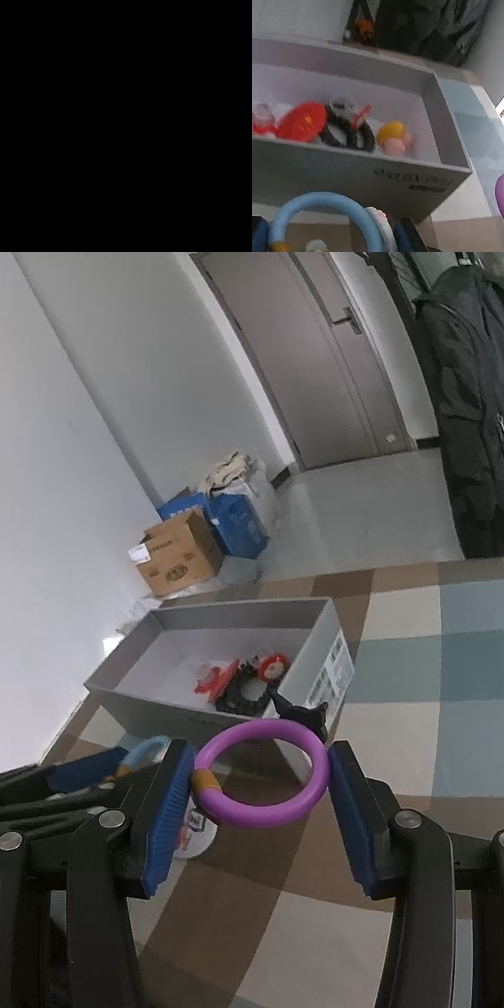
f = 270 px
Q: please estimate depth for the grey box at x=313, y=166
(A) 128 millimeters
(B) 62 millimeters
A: (A) 128 millimeters
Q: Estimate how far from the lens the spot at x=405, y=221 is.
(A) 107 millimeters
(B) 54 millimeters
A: (A) 107 millimeters
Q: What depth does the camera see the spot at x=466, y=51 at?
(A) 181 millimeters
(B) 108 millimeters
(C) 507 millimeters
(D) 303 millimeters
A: (C) 507 millimeters
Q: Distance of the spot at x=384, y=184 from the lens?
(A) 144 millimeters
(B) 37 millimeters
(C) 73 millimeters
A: (A) 144 millimeters
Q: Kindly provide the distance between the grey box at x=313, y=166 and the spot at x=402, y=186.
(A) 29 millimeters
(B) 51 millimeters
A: (B) 51 millimeters
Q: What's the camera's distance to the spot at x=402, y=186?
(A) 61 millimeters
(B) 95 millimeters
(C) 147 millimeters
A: (C) 147 millimeters
